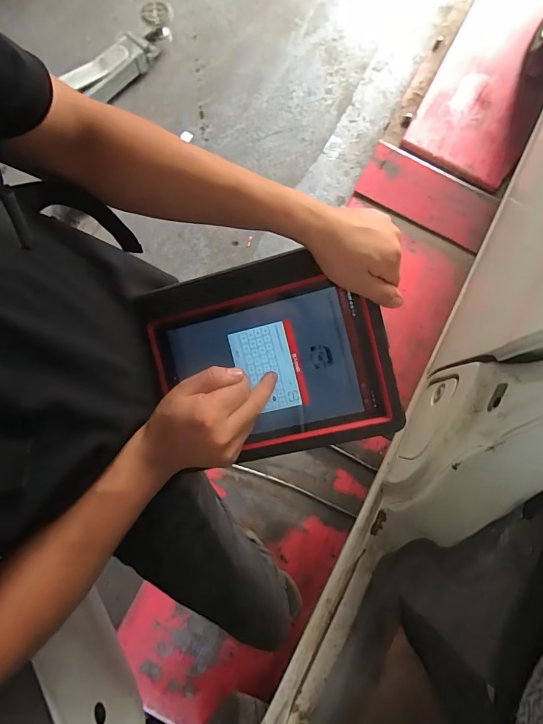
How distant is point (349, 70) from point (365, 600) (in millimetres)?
1869

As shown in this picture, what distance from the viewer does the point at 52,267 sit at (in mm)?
305

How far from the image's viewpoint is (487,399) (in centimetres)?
51.8

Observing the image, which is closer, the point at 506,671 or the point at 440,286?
the point at 506,671

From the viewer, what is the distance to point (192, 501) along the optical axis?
0.531 metres

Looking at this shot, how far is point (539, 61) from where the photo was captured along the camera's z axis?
126.9 cm

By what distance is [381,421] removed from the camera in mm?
404

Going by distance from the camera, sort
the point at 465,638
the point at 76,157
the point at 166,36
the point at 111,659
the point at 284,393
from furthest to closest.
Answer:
the point at 166,36 > the point at 111,659 > the point at 465,638 > the point at 284,393 > the point at 76,157

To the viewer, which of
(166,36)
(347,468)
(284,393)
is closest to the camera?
(284,393)

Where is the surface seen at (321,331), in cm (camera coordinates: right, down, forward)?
(5.4, -3.3, 41.4)

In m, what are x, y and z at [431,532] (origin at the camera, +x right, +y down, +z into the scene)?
(0.262, 0.280, 0.635)

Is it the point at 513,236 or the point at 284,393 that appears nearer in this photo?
the point at 284,393

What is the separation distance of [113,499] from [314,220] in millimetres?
311

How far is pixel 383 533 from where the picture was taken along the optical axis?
0.708 m

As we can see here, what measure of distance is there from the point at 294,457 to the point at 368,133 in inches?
52.11

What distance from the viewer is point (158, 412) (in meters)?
0.353

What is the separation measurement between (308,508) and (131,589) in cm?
58.9

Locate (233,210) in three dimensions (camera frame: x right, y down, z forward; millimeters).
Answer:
(-36, -141, 362)

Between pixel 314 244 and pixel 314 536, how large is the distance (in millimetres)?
968

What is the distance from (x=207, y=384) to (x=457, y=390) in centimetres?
40.5

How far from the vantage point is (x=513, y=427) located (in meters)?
0.450

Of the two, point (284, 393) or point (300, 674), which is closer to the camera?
point (284, 393)

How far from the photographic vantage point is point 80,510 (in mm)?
341
